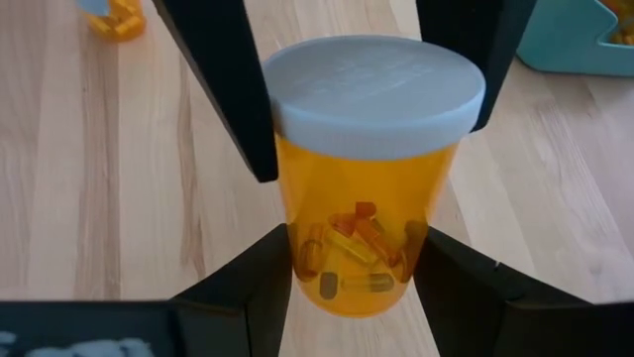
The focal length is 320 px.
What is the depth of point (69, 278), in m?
0.182
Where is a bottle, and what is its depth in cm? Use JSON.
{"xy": [115, 16], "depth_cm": 22.0}
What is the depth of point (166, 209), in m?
0.204
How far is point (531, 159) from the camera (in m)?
0.274
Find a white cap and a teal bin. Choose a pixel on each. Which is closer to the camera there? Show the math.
White cap: at (377, 95), depth ~ 5.5 cm
Teal bin: at (565, 46), depth ~ 26.8 cm
Depths: 5.5 < 26.8
Closer to the camera: white cap
